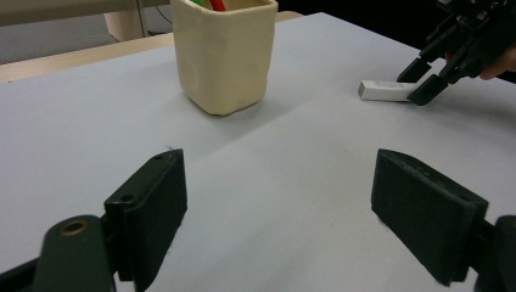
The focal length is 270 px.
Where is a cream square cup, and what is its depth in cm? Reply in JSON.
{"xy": [223, 39], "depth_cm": 22.6}
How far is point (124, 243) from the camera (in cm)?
6.7
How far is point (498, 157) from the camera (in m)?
0.29
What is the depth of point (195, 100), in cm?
29.2
